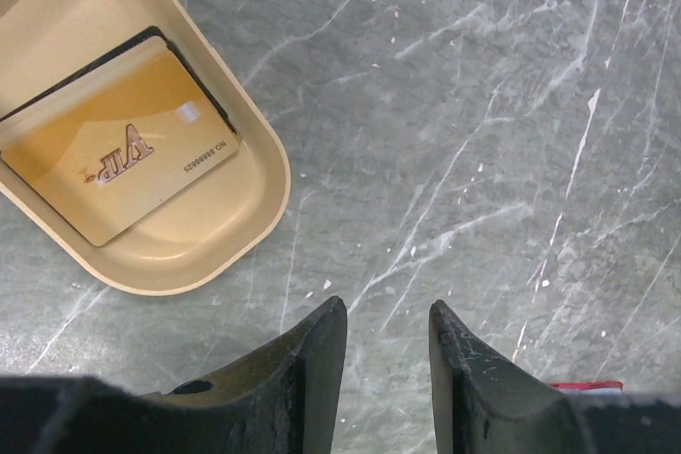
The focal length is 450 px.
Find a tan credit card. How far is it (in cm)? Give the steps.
Position in the image: (109, 145)
Opposite edges: (38, 192), (195, 81)
Apparent size = √((195 - 38)² + (192 - 81)²) = 192 px
True size ≈ 8.7 cm
Depth = focal length · true size / apparent size = 450 · 8.7 / 192 = 20.4 cm
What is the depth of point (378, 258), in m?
0.308
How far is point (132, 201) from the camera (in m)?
0.216
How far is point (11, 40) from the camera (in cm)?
19.2
